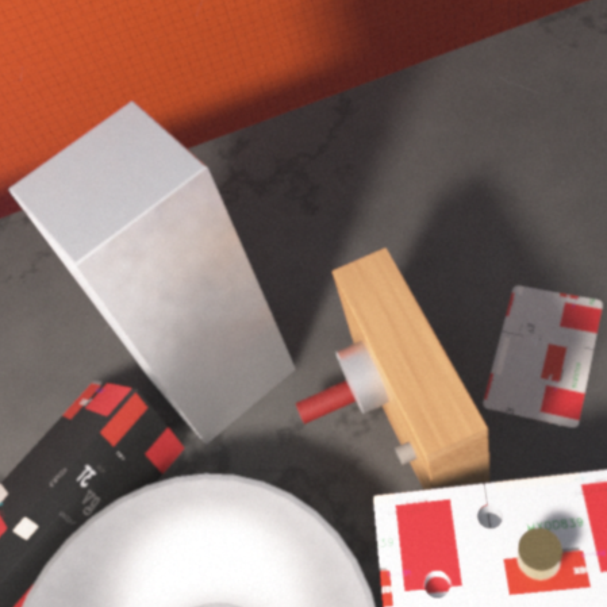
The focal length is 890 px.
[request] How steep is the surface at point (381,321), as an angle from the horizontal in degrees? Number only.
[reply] 0
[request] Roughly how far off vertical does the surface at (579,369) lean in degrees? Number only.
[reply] 90
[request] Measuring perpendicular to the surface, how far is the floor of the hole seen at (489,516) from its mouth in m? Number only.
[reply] 0.013
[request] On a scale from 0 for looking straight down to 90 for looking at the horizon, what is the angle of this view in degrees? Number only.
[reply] 33
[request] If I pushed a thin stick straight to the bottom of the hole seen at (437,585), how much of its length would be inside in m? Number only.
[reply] 0.007
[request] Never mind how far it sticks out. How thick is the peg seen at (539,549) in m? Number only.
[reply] 0.019
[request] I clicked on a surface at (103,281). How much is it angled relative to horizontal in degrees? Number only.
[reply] 90
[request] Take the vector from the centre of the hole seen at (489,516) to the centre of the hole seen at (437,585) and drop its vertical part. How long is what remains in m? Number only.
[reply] 0.040
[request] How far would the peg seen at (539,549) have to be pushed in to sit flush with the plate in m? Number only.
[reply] 0.014
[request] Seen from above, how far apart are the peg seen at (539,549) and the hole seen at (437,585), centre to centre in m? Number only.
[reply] 0.047
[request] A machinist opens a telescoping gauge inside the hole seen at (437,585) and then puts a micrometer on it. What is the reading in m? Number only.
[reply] 0.012
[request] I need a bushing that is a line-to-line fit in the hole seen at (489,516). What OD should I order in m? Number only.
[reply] 0.012
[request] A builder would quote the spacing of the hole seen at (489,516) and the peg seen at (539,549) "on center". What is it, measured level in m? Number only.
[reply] 0.028
